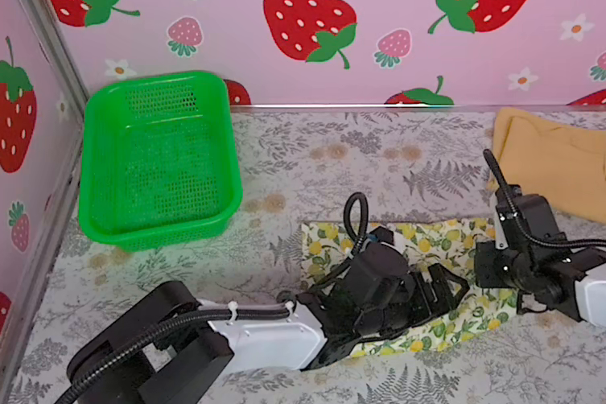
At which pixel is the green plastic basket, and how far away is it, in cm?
(159, 167), 113.8 cm
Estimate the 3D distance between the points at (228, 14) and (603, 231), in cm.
79.5
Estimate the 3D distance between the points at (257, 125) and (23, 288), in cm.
52.5
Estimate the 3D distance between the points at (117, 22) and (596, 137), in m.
0.97
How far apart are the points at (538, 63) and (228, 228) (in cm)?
70.5
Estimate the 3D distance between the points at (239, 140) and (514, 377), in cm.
66.8
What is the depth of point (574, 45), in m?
1.16
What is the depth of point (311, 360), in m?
0.67
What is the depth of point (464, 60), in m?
1.18
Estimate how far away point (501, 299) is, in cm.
85.8
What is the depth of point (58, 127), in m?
1.18
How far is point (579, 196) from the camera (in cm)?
108.2
